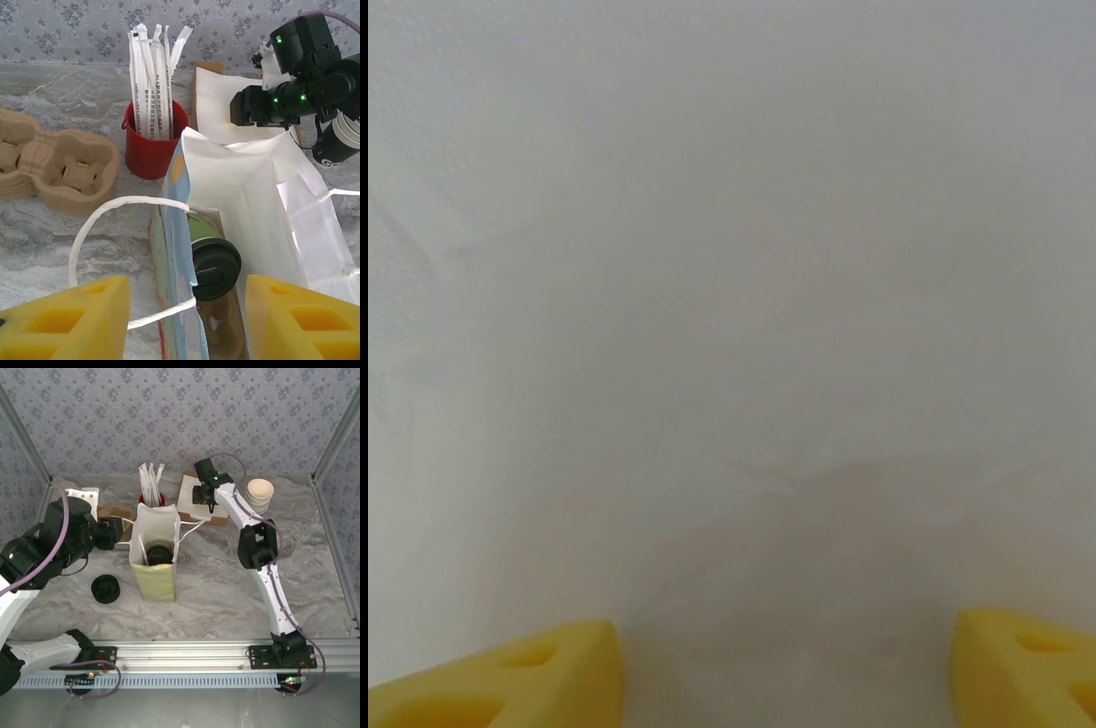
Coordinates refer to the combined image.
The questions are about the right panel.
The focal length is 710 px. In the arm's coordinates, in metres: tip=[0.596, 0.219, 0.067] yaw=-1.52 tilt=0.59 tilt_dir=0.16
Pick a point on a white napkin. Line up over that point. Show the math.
White napkin: at (775, 219)
Spot straight below the gripper: (786, 644)
Error right in the picture ≈ 0.000 m
Error up in the picture ≈ 0.059 m
Picture right, in the arm's axes = (cos(yaw), sin(yaw)) = (cos(-1.52), sin(-1.52)) = (0.051, -0.999)
Picture up, in the arm's axes = (-sin(yaw), cos(yaw)) = (0.999, 0.051)
Move = error right × picture right + error up × picture up = 0.000 × (0.051, -0.999) + 0.059 × (0.999, 0.051) = (0.059, 0.003) m
Target = tip + move = (0.596, 0.219) + (0.059, 0.003) = (0.655, 0.222) m
Length of the move = √(0.059² + 0.003²) = 0.059 m
Lined up before the move (within 0.02 m)? 0.059 ≥ 0.02, so no
